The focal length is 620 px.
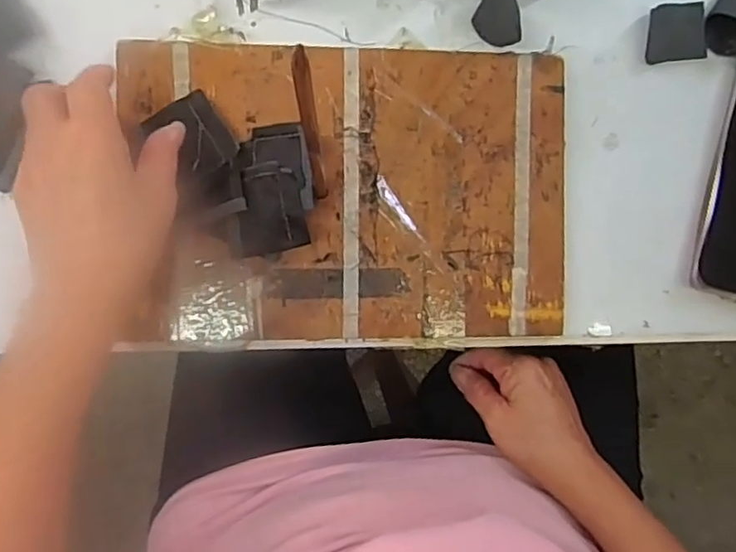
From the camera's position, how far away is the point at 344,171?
378 millimetres

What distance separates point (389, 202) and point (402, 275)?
46 mm

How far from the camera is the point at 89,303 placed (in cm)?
28.1

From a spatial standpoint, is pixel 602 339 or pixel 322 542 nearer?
pixel 322 542

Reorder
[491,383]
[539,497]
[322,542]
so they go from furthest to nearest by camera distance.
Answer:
1. [491,383]
2. [539,497]
3. [322,542]

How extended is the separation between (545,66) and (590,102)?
44 mm

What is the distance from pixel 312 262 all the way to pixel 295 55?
0.413ft

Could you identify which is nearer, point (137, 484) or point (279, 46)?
point (279, 46)

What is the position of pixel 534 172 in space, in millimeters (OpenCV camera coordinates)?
(105, -65, 388)

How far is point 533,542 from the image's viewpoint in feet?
1.038

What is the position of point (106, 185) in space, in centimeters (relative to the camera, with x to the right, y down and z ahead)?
(-12.1, -4.2, 28.8)

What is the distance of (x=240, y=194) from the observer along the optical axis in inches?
14.30

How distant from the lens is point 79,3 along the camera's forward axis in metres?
0.376

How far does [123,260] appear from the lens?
290 mm

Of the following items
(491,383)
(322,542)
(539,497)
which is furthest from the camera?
(491,383)

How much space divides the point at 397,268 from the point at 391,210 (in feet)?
0.117

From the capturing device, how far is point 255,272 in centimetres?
37.5

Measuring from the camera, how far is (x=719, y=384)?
120.5cm

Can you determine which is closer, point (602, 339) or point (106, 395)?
point (602, 339)

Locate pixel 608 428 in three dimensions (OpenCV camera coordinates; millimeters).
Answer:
(201, 127, 517)

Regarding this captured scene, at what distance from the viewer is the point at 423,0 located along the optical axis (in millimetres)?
391

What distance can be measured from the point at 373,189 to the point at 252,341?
0.118 m

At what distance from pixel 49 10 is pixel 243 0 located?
0.115 metres
